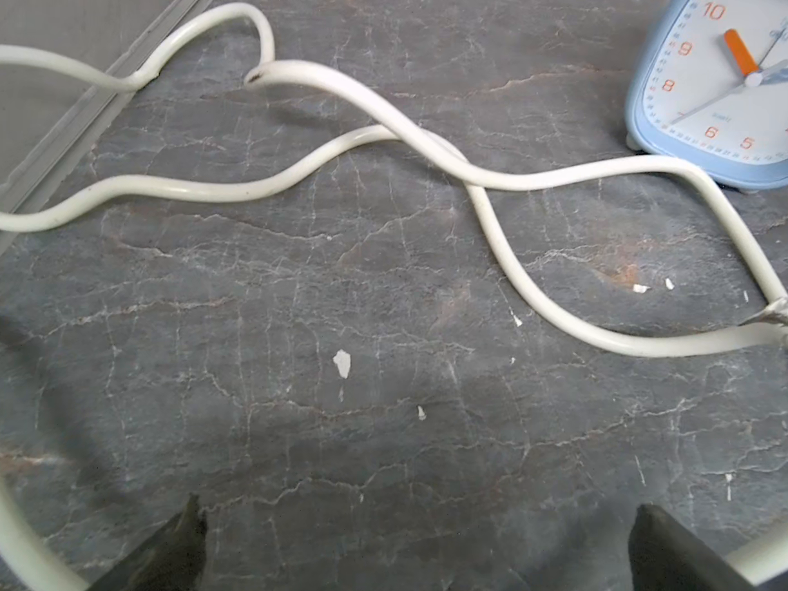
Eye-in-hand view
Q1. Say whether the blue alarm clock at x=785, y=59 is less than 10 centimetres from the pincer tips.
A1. No

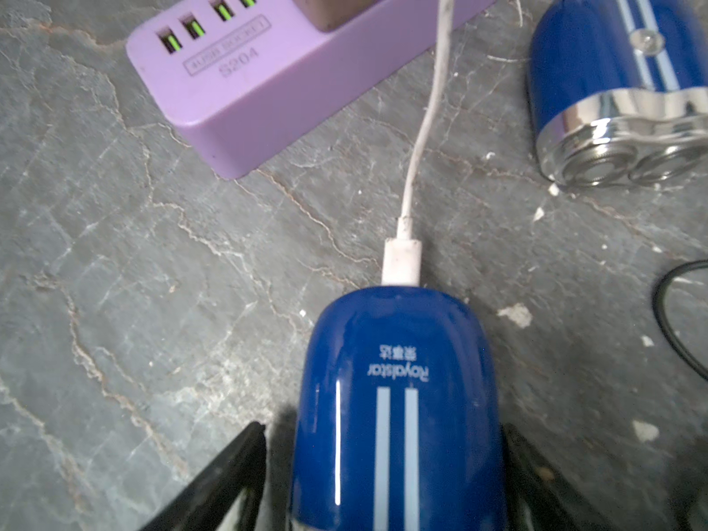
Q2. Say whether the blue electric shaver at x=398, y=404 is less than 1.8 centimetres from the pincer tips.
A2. No

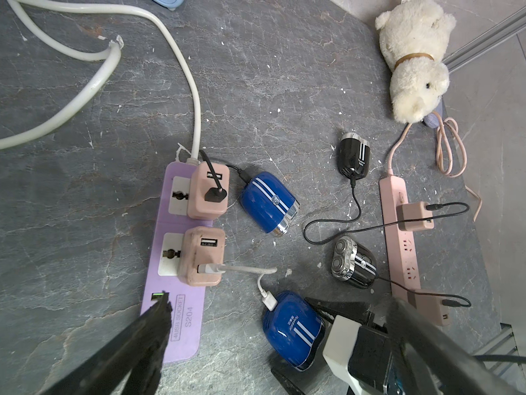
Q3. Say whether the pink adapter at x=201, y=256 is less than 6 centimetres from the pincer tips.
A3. No

